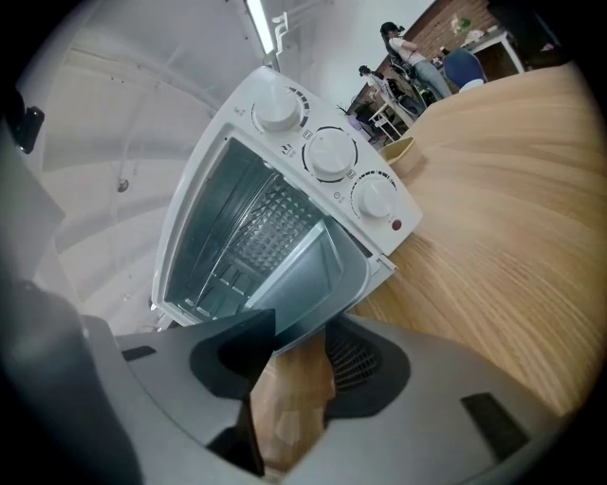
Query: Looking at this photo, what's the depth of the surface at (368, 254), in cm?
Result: Approximately 16.8 centimeters.
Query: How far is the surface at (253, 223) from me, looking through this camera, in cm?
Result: About 39.8 centimeters.
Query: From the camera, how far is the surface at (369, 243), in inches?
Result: That's 6.2 inches.
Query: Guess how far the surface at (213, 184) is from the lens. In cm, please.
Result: 14.9 centimeters from the camera.
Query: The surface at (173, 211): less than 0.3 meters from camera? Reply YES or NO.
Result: YES
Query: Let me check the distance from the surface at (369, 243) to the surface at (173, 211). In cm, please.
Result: Approximately 23.8 centimeters.
